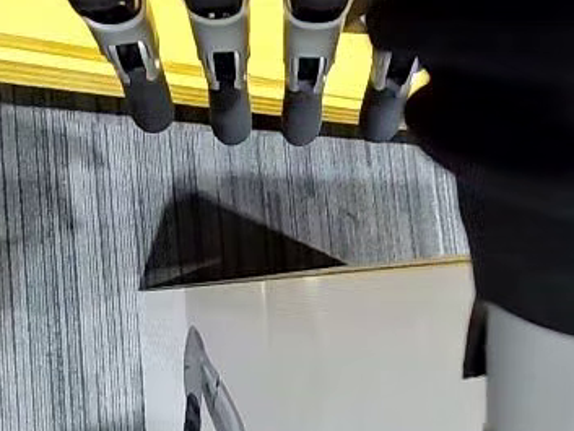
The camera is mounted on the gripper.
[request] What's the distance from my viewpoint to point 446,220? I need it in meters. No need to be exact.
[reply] 0.82 m
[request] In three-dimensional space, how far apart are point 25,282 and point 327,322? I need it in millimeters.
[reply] 412 mm
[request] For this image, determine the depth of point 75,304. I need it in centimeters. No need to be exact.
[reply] 55 cm
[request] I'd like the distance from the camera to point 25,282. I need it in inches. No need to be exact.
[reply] 21 in
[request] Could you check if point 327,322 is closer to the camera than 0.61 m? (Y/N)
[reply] Y
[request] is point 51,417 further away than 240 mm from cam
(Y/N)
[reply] Y
